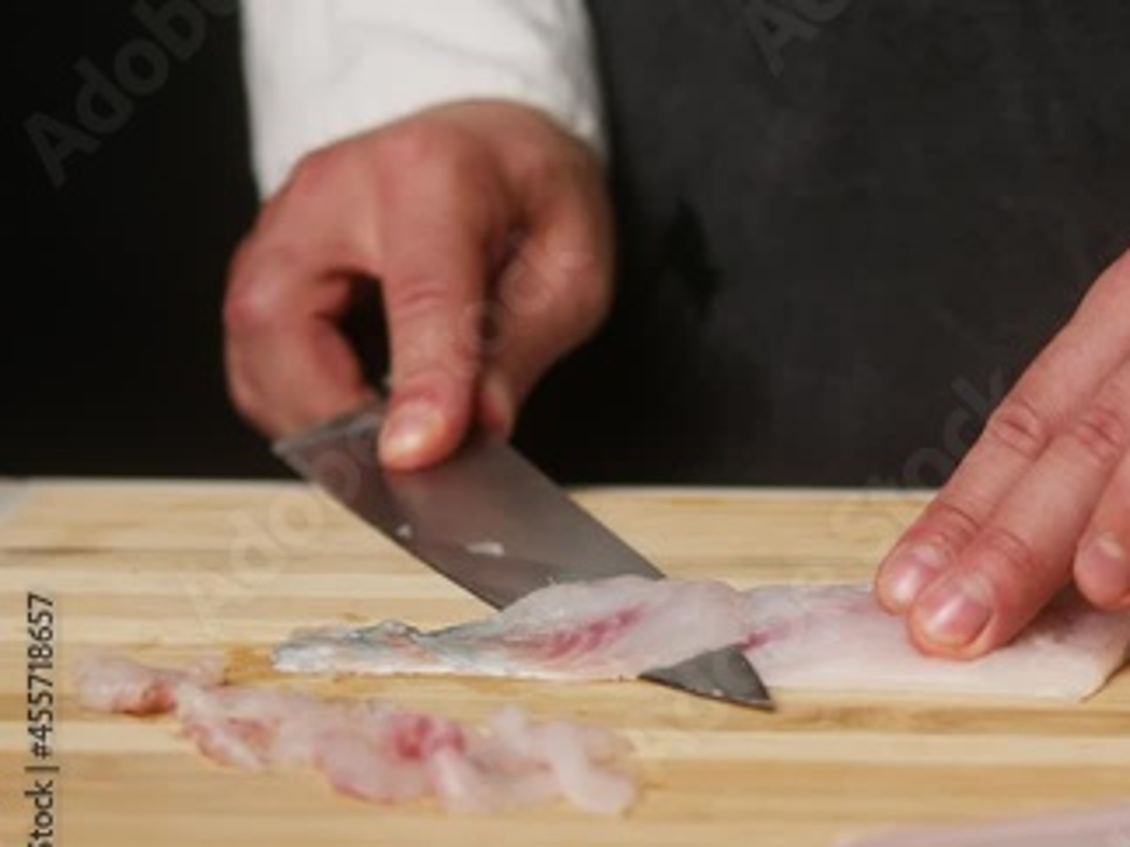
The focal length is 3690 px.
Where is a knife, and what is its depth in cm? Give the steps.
Position in the image: (495, 530)
Endpoints: (302, 432), (771, 701)
Size in the image = sqrt((771 - 302)^2 + (701 - 432)^2) = 541 px
Actual size: about 13.0 cm
Distance from the camera = focal length * actual size / size in the image = 3690 * 13.0 / 541 = 88.7 cm
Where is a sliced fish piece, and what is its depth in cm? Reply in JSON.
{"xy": [729, 621], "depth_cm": 81.7}
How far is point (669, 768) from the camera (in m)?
0.752
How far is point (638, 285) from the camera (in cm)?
115.2
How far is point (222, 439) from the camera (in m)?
1.302
